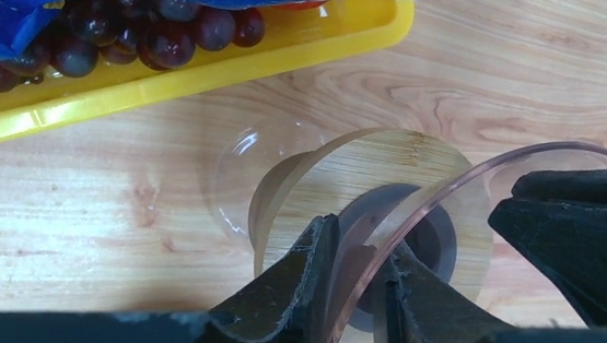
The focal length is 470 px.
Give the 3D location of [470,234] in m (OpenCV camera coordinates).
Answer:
(0.064, 0.024, 0.174)

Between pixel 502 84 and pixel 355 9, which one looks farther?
pixel 502 84

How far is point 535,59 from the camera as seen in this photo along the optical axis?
13.91 inches

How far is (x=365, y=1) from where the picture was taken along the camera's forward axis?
0.862ft

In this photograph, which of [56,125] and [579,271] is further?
[56,125]

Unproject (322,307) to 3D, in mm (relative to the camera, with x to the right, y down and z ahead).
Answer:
(4, 29, 102)

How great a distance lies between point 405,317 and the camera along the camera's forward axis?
0.074 meters

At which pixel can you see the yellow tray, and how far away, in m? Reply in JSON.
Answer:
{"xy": [210, 68], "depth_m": 0.223}

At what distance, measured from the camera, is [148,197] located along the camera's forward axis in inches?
11.36

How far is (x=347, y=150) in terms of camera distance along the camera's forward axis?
160mm

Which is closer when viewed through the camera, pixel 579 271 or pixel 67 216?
pixel 579 271

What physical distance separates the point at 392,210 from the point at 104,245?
0.202 m

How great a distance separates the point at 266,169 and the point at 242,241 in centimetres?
5.0

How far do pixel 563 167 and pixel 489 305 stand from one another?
0.288m

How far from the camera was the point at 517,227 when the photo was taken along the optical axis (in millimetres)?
135

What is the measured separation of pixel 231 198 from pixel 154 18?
12.7cm

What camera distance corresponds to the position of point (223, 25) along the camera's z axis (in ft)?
0.709

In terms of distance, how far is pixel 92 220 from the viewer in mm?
282
